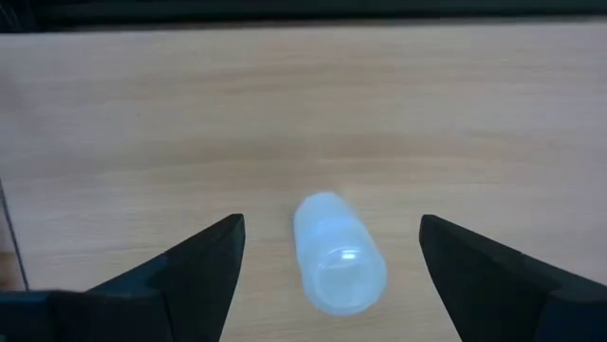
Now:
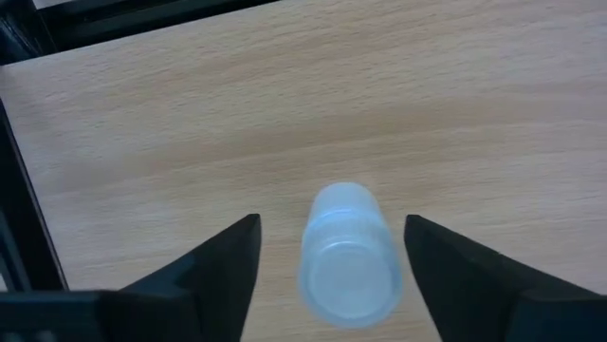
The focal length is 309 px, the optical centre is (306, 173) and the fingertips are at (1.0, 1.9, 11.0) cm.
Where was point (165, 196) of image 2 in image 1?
[150, 191]
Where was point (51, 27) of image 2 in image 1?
[33, 0]
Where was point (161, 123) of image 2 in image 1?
[156, 120]
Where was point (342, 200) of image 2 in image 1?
[330, 210]
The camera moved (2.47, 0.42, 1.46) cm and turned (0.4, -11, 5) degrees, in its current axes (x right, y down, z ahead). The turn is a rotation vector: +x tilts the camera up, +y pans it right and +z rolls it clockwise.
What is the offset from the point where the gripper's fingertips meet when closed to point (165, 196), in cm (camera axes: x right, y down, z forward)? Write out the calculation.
Match in image 1: (150, 191)
Lens distortion: small
Corrected for the turn = (150, 191) rotated by (-0.4, 11, -5) degrees = (221, 202)
Parallax in x = 221 - 165 = 56 px
Pixels from centre = 221 - 306 = -85 px
Depth = (focal length · move right - pixels from centre · move ahead) / parallax = (309 · 2.47 - (-85) · 1.46) / 56 = (763.23 - (-124.1)) / 56 = 887.33 / 56 = 15.8 cm
Right of the camera = (x - centre x) · depth / focal length = (165 - 306) · 15.8 / 309 = -7.2 cm
Down from the camera = (y - centre y) · depth / focal length = (196 - 173) · 15.8 / 309 = 1.2 cm
Offset = (right, down, depth) - fingertips = (-7.2, 1.2, 15.8) - (1.0, 1.9, 11.0) = (-8.2, -0.7, 4.8) cm
Between the fingers? no
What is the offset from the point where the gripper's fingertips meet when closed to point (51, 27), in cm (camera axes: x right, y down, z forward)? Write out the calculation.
Match in image 1: (33, 0)
Lens distortion: small
Corrected for the turn = (33, 0) rotated by (-0.4, 11, -5) degrees = (114, 44)
Parallax in x = 114 - 51 = 63 px
Pixels from centre = 114 - 306 = -192 px
Depth = (focal length · move right - pixels from centre · move ahead) / parallax = (309 · 2.47 - (-192) · 1.46) / 63 = (763.23 - (-280.32)) / 63 = 1043.55 / 63 = 16.6 cm
Right of the camera ≈ -13.9 cm
Down from the camera ≈ -8.0 cm
Offset = (right, down, depth) - fingertips = (-13.9, -8.0, 16.6) - (1.0, 1.9, 11.0) = (-14.9, -9.9, 5.6) cm
Between the fingers? no
